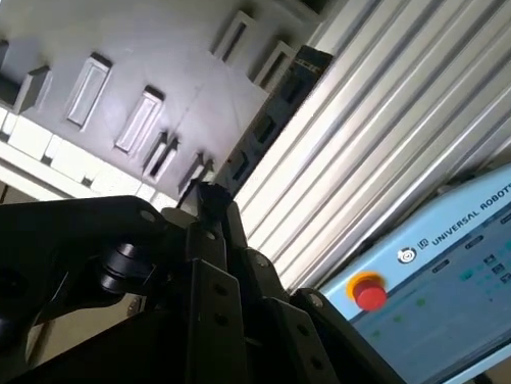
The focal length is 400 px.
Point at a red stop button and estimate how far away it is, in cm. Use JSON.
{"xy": [369, 294], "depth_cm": 37.2}
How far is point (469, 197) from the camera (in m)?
0.346
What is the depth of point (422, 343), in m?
0.433
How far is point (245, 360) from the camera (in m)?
0.075
